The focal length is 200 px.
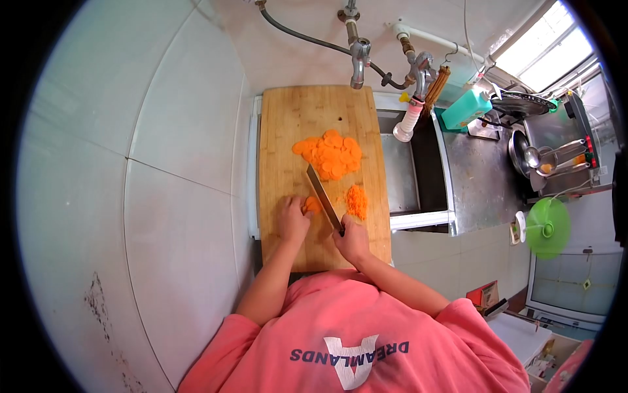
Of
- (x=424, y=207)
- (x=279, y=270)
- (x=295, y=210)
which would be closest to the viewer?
(x=279, y=270)

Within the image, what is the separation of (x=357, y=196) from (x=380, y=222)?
10.1 cm

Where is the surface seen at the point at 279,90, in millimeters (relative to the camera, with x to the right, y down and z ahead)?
(-143, -343, 575)

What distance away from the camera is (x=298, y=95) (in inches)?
22.78

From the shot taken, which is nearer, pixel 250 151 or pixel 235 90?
pixel 235 90

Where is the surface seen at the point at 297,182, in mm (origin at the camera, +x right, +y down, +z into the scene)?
(-71, -39, 547)

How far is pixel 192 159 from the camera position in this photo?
35.4cm

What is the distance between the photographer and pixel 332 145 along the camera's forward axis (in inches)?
20.99

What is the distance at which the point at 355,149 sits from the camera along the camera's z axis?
557 mm

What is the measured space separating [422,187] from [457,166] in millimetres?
186

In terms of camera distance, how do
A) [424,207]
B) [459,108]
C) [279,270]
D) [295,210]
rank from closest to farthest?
1. [279,270]
2. [295,210]
3. [459,108]
4. [424,207]

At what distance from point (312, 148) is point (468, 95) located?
1.757 feet

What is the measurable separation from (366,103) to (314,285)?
54.5 centimetres

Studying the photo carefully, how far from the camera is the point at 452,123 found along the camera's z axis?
58.0 cm

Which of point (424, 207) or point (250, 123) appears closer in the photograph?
point (250, 123)

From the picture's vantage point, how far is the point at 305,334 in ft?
0.720

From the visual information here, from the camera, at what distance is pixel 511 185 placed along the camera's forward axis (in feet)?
2.111

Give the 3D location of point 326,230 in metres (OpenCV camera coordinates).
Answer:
(0.007, 0.089, 0.536)

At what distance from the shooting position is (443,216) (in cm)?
58.7

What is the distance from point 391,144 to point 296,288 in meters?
0.709

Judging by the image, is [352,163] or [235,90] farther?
[352,163]

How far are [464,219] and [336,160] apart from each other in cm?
51.1

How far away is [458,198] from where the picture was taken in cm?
59.7
